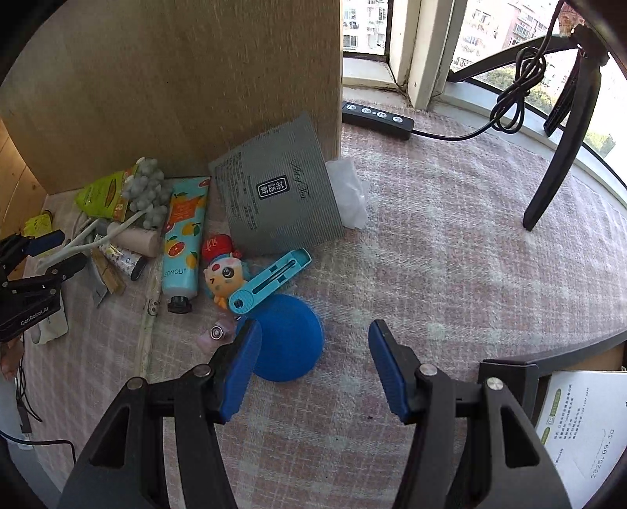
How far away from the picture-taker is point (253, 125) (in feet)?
0.42

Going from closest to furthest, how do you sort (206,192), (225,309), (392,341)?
1. (392,341)
2. (225,309)
3. (206,192)

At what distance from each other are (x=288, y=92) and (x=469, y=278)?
16.0cm

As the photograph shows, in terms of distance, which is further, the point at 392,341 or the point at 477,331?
the point at 477,331

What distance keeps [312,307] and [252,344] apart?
5.1cm

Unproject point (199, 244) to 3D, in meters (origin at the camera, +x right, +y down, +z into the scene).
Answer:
(-0.077, -0.011, 0.150)

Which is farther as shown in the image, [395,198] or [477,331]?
[395,198]

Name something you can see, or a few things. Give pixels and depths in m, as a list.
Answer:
- counter (450,274): 0.140 m
- blue round lid (290,338): 0.124 m

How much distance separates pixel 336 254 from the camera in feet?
0.49

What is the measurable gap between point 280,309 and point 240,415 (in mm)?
76

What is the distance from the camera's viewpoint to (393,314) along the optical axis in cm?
13.6

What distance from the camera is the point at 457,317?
131 mm

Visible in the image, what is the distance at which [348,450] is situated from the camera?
112mm

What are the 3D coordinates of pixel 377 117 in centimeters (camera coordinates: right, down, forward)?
(5.2, -11.9, 16.9)

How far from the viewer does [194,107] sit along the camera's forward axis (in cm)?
11.8

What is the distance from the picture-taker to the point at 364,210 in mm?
137

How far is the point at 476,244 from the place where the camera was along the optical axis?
0.472 ft

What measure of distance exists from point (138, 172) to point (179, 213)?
1.90 inches
